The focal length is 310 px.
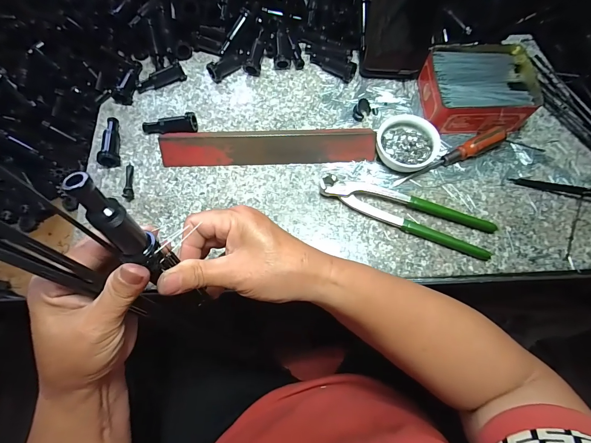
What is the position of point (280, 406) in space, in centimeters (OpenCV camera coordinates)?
(-1.7, 21.2, 35.5)

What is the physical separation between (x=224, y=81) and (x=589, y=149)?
1.624 feet

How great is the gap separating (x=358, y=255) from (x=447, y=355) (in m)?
0.131

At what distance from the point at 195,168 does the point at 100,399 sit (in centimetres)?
25.4

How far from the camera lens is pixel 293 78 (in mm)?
438

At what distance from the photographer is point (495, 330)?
26.6cm

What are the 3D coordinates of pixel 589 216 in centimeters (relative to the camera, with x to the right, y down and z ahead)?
(34.6, -0.6, 36.3)

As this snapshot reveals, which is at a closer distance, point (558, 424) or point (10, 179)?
point (558, 424)

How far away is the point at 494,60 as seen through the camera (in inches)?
15.91

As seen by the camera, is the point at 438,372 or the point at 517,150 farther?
the point at 517,150

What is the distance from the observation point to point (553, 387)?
0.806 feet

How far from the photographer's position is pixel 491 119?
0.382 meters

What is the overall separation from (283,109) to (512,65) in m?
0.307

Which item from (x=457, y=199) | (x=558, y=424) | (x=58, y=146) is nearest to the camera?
(x=558, y=424)

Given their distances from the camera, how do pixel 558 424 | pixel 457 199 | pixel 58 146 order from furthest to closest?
pixel 58 146 → pixel 457 199 → pixel 558 424

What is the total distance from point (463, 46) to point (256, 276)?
40.1 centimetres

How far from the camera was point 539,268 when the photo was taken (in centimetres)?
34.3

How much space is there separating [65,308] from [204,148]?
233 mm

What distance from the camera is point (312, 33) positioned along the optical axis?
44.5 centimetres

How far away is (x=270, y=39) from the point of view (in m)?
0.442

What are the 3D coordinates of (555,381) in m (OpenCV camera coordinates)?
(0.210, 0.129, 0.250)

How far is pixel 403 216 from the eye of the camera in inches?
14.27

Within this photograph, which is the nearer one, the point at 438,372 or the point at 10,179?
the point at 438,372
